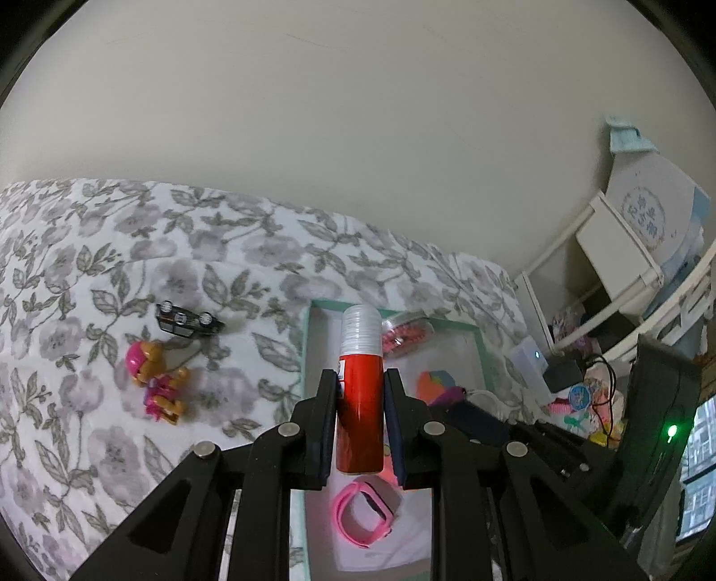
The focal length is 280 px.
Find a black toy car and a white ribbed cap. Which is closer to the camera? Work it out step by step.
Black toy car: at (186, 317), depth ≈ 22.0 cm
White ribbed cap: at (361, 332), depth ≈ 12.1 cm
Compare the depths: 12.1 < 22.0
Closer to the camera: white ribbed cap
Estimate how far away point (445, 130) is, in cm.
33.2
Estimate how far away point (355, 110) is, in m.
0.309
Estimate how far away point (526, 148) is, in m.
0.338
